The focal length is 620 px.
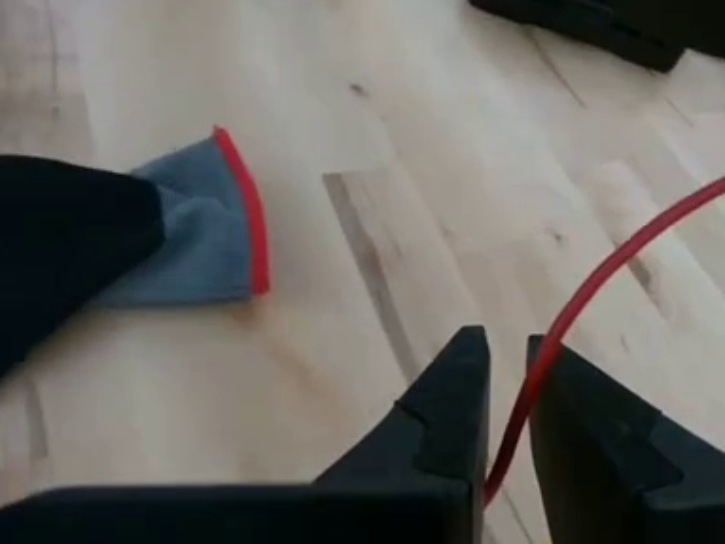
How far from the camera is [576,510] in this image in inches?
2.95

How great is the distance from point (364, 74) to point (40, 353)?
0.209m

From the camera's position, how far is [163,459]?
206 mm

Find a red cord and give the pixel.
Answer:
(697,201)

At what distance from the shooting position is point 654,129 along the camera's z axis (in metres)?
0.357

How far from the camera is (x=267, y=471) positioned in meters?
0.208

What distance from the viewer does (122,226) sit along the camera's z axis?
0.234 metres

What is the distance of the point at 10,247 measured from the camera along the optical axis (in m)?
0.227

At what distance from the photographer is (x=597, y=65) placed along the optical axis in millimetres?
388

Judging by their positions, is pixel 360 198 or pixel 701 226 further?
pixel 701 226

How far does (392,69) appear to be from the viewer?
0.345 m

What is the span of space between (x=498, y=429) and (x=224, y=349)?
0.105 m

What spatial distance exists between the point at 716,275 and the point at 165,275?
10.19 inches

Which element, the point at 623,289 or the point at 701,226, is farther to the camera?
the point at 701,226

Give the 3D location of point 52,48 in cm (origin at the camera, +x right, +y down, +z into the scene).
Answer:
(-14.5, -10.6, 30.8)

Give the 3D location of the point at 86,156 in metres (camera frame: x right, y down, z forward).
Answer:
(-0.114, -0.049, 0.273)

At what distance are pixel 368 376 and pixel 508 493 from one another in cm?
6.6

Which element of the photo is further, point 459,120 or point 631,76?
point 631,76
